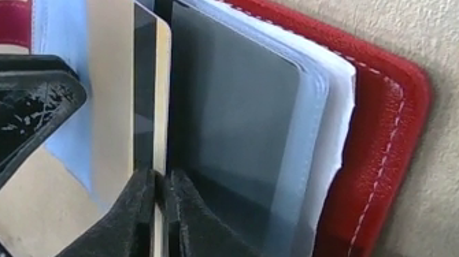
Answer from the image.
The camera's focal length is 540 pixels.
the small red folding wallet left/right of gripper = right
